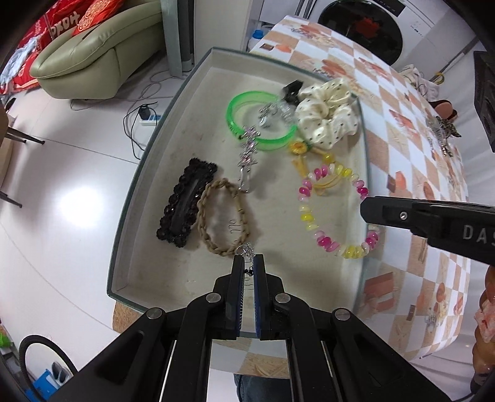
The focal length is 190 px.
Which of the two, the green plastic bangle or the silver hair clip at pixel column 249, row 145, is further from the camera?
green plastic bangle

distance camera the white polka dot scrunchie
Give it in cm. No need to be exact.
19

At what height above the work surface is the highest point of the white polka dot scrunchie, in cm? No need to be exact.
5

